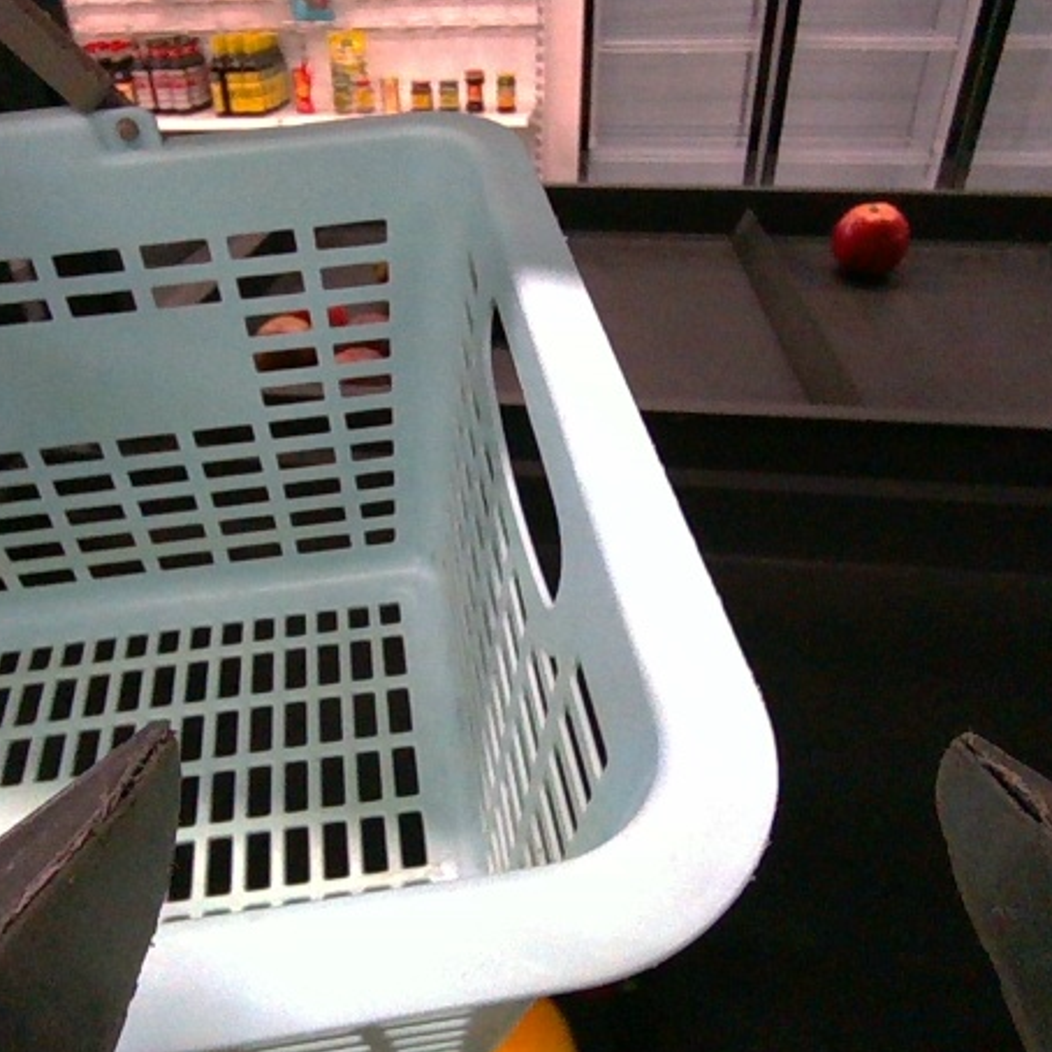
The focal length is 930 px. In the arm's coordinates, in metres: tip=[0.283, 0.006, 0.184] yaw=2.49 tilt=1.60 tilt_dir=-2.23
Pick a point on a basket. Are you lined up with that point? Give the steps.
Basket: pixel (56, 508)
Spot straight below the gripper: (552, 992)
Gap right in the picture ~ -0.185 m
Gap up in the picture ~ 0.262 m
Picture right, in the arm's axes = (cos(yaw), sin(yaw)) = (cos(2.49), sin(2.49)) = (-0.795, 0.606)
Picture up, in the arm's axes = (-sin(yaw), cos(yaw)) = (-0.606, -0.795)
Move = gap right * picture right + gap up * picture up = -0.185 * (-0.795, 0.606) + 0.262 * (-0.606, -0.795) = (-0.012, -0.320) m
Goal = tip + move = (0.283, 0.006) + (-0.012, -0.320) = (0.271, -0.314) m
Length of the move = sqrt((-0.012)**2 + (-0.320)**2) = 0.320 m
Lined up (within 0.02 m)? 0.320 >= 0.02, so no
